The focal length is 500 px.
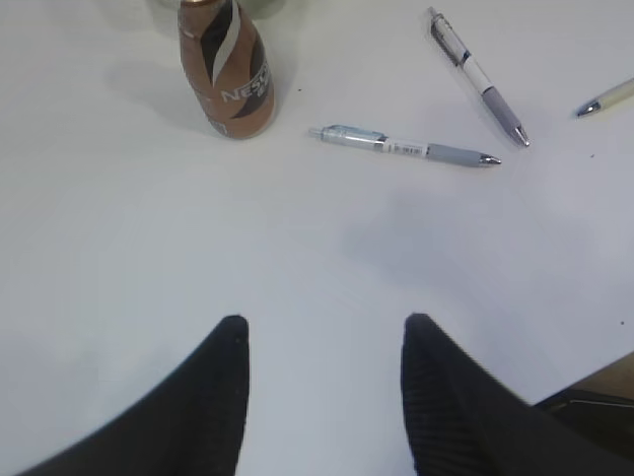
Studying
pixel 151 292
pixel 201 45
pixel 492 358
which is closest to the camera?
pixel 201 45

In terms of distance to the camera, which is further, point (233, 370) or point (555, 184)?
point (555, 184)

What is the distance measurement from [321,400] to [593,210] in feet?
0.783

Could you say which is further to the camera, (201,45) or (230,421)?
(201,45)

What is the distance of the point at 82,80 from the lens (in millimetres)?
434

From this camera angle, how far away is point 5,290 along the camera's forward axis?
1.232 feet

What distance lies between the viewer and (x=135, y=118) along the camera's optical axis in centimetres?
41.8

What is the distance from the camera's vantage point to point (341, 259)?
0.367m

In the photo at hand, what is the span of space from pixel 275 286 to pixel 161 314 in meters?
0.084

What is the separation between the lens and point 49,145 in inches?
16.34

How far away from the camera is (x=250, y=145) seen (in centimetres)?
40.3

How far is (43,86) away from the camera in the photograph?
1.427 feet

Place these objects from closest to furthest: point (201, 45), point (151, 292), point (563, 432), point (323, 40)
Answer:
point (563, 432) < point (201, 45) < point (151, 292) < point (323, 40)

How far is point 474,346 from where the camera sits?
341mm

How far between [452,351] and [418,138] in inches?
12.49

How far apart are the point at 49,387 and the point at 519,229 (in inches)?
13.77

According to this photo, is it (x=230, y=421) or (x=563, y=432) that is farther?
(x=230, y=421)

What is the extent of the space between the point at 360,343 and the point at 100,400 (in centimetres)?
18.0

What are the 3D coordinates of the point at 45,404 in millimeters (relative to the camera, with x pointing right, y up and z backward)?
(-185, -113, -347)

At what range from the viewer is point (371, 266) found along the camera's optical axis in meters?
0.364

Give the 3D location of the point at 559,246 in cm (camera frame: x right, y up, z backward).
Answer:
(17.3, -0.6, -36.0)

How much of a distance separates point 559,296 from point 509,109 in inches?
5.82

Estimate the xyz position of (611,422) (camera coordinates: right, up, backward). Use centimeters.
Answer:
(50.6, -31.7, -87.8)
